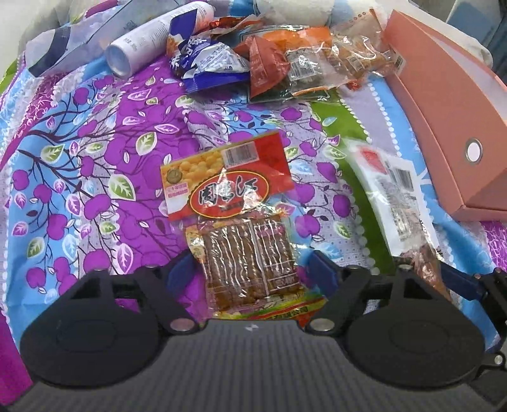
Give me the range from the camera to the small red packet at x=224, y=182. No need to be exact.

17 centimeters

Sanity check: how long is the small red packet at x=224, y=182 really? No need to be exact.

9 centimeters

